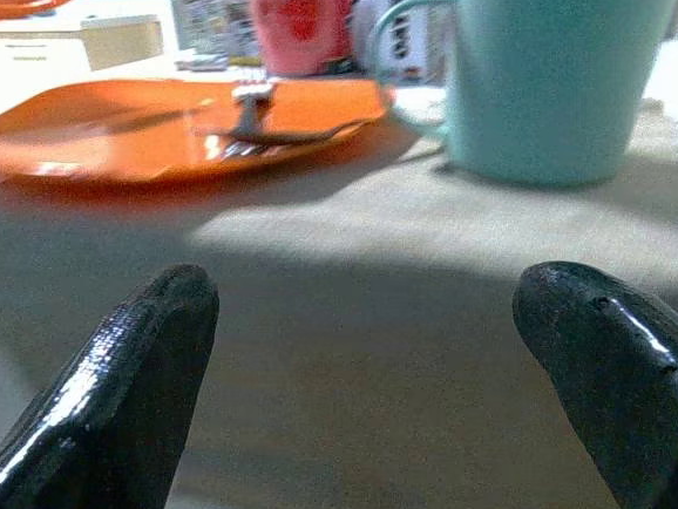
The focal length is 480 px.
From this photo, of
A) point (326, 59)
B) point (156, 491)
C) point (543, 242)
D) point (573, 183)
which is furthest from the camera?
point (326, 59)

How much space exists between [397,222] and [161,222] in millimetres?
88

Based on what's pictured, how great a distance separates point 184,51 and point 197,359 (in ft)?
2.06

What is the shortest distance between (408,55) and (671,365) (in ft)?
1.39

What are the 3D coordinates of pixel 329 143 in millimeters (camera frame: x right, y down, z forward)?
(-5, -54, 232)

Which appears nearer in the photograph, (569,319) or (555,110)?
(569,319)

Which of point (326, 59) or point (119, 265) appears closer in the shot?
point (119, 265)

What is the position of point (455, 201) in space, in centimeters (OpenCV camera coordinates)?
(4.6, -2.1, 18.7)

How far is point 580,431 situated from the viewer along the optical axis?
0.271 ft

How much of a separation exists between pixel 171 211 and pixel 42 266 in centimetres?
6.6

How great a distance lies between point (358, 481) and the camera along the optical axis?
228 mm

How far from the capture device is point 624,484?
0.07 metres

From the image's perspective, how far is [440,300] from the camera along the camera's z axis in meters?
0.15

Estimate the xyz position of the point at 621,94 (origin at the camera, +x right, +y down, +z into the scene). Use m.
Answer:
(0.105, -0.060, 0.177)

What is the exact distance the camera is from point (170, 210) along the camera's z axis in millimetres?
186

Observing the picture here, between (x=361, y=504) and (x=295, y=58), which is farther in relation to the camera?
(x=295, y=58)

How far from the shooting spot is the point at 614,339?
7.3cm

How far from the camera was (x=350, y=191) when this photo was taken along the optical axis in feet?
0.66

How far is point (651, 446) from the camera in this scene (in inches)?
2.60

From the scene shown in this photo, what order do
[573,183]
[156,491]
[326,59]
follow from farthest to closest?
1. [326,59]
2. [573,183]
3. [156,491]

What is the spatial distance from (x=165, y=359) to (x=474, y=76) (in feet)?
0.57

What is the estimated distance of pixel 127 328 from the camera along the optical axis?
6.8cm

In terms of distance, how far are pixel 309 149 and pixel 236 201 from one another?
4.7 cm
